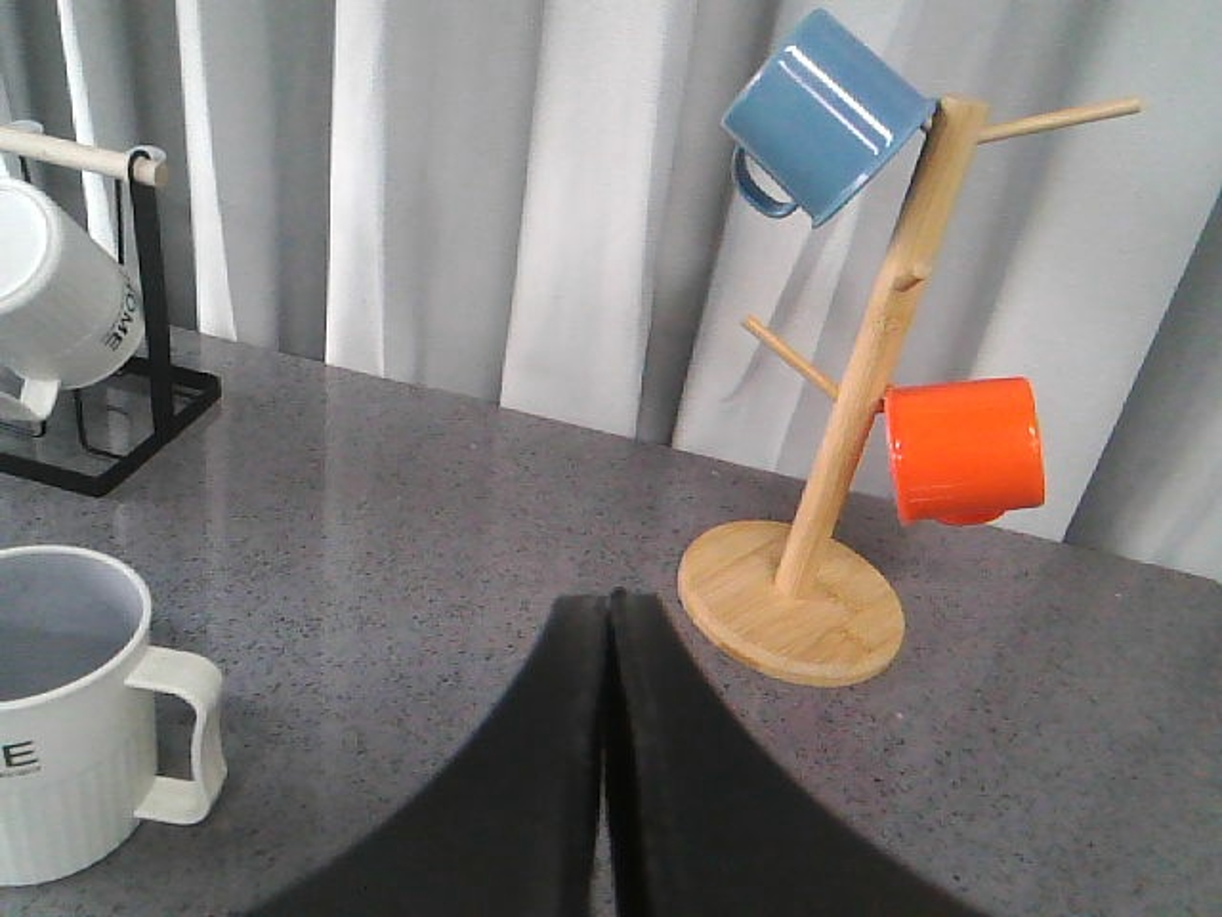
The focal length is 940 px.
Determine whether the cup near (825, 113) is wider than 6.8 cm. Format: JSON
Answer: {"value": true}
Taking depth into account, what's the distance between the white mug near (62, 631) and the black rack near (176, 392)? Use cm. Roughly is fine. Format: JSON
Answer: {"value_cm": 28}
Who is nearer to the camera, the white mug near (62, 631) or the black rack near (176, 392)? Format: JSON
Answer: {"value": "white mug"}
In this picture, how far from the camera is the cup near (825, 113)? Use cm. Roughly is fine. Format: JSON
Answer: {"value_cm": 40}
